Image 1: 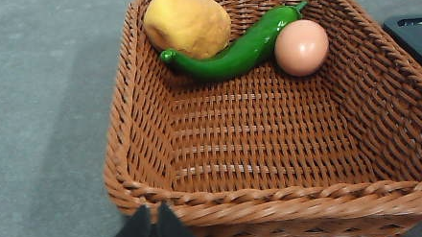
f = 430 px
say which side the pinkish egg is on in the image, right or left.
right

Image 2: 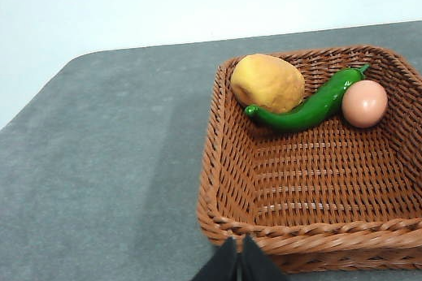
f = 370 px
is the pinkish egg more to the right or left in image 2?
right

